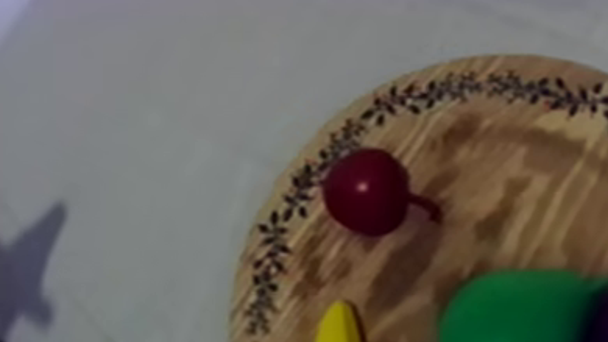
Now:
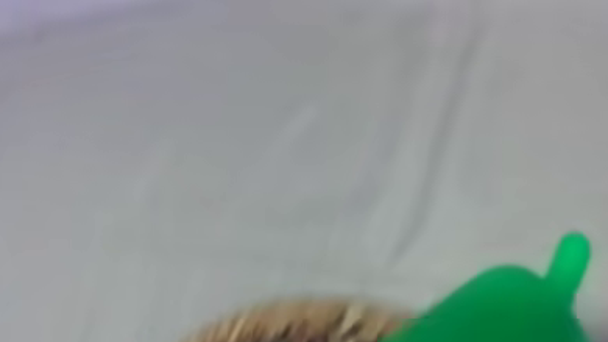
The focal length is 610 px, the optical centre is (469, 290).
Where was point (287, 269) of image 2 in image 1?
[548, 35]
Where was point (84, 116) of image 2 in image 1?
out of view
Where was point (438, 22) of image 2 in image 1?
out of view
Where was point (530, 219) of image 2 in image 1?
out of view
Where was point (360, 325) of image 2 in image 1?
out of view
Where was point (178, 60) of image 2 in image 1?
out of view
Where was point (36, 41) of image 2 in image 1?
out of view
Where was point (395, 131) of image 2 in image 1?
out of view
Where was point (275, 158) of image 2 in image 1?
out of view
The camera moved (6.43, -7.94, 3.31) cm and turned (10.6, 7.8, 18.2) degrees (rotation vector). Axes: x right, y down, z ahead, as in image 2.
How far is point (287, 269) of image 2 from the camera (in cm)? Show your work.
Match in image 1: (548, 35)
Lens distortion: too large to triangulate
Estimated depth ≈ 34.2 cm
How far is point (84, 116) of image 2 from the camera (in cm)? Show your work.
Match in image 1: out of view, so can't triangulate
Estimated depth ≈ 42.2 cm
